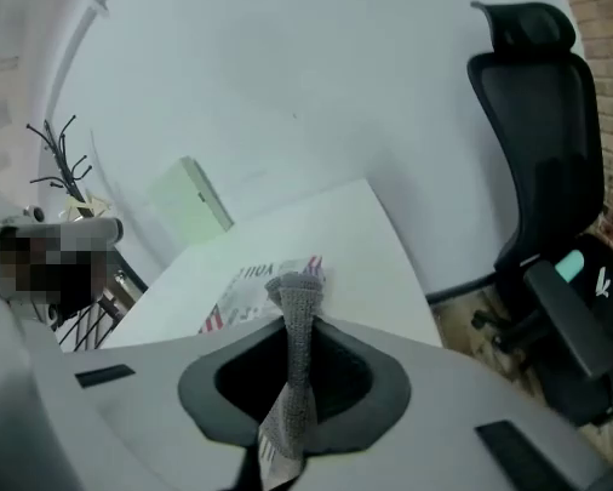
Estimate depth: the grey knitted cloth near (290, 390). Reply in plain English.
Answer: The range from the camera to the grey knitted cloth near (290, 390) is 3.6 in.
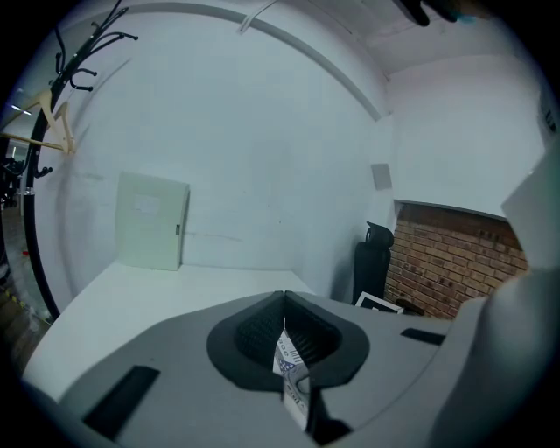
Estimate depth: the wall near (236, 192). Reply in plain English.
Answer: The range from the camera to the wall near (236, 192) is 20.6 in.
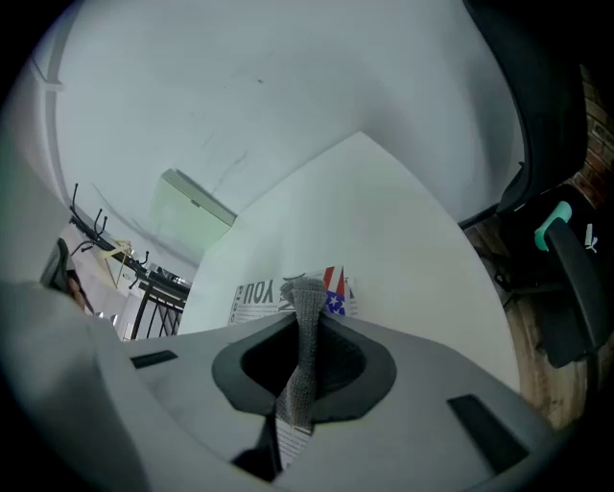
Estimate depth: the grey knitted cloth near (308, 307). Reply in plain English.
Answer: The range from the camera to the grey knitted cloth near (308, 307) is 3.8 in.
